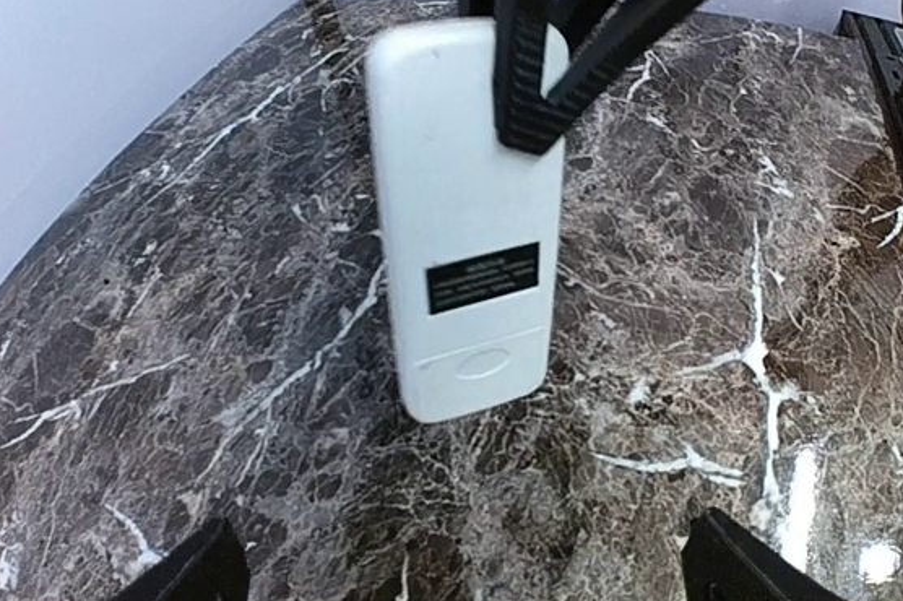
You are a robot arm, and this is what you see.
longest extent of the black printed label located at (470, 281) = 35 millimetres.
